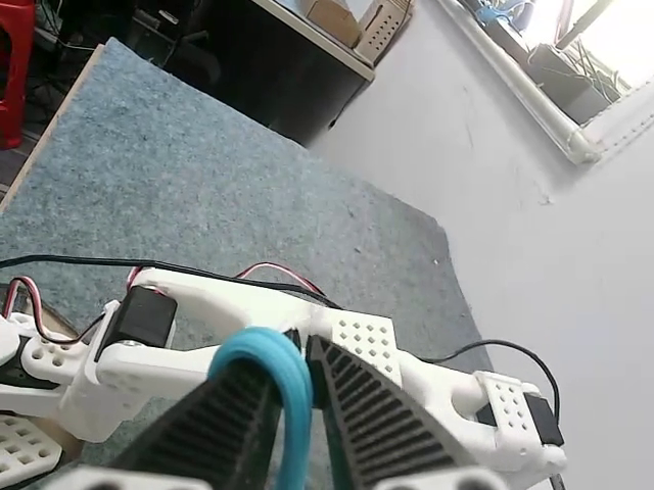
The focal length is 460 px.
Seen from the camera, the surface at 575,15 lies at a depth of 25.8 centimetres.
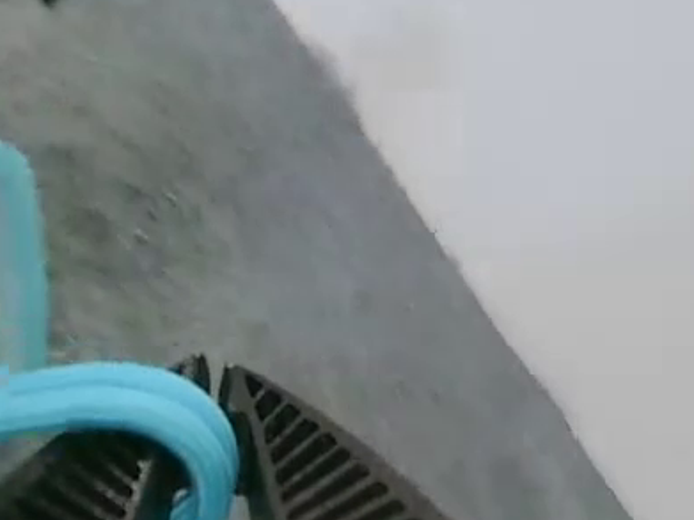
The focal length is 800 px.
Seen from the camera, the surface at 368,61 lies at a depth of 52.1 centimetres.
